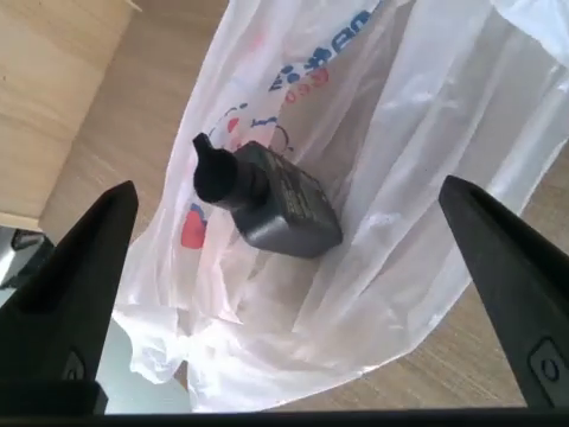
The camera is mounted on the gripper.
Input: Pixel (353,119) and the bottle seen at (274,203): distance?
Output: Best guess: 129 mm.
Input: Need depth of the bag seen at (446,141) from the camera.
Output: Roughly 265 mm from the viewpoint.
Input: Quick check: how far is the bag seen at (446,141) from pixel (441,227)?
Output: Around 62 mm, point to point.
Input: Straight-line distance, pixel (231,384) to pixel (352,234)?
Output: They're about 131 mm apart.
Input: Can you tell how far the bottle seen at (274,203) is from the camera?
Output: Roughly 211 mm from the viewpoint.
